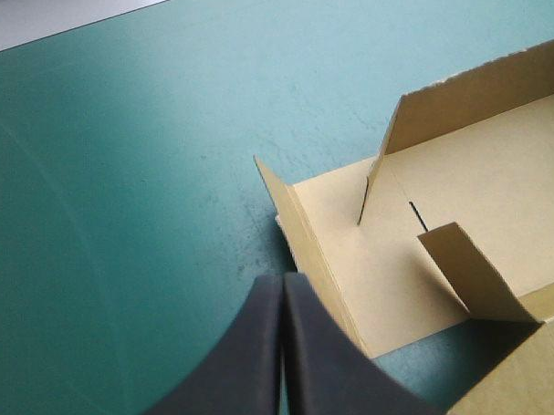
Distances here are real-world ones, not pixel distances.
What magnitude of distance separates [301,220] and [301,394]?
0.34 m

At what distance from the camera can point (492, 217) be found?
0.42 meters

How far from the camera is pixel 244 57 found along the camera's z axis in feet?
1.75

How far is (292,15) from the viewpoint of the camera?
1.827ft

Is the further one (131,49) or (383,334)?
(131,49)

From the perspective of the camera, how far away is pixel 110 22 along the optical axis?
562 millimetres

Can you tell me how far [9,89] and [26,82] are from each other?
2.1 centimetres

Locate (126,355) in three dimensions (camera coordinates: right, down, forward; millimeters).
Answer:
(-131, 129, 402)

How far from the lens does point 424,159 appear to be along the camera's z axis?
451 mm

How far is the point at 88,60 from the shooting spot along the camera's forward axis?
1.766 feet

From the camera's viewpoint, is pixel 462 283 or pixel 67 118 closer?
pixel 462 283

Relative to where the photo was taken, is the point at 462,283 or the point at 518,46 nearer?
the point at 462,283

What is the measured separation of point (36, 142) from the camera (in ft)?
1.62

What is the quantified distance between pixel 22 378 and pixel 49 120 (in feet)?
0.88

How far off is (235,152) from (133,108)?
0.432 ft

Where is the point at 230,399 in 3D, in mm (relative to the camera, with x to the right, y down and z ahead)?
(-7, 28, 67)

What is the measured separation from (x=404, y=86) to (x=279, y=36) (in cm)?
16.2

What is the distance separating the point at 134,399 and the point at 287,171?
0.818 feet

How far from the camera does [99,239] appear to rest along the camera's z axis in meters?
0.45

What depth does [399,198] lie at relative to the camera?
0.44 metres

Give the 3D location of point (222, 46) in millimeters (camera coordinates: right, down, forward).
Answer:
(-66, -195, 540)
